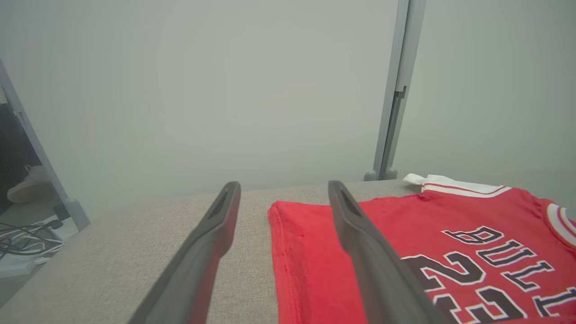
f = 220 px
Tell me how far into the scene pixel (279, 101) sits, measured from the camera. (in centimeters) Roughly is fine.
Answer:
60 centimeters.
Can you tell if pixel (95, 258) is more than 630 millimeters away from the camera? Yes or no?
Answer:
No.
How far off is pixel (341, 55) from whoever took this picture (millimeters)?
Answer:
566 millimeters.
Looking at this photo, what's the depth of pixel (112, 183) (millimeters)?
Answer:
640 millimeters.
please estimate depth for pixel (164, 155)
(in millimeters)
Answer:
622 millimeters.
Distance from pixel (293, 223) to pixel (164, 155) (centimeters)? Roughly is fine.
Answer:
50 centimeters.
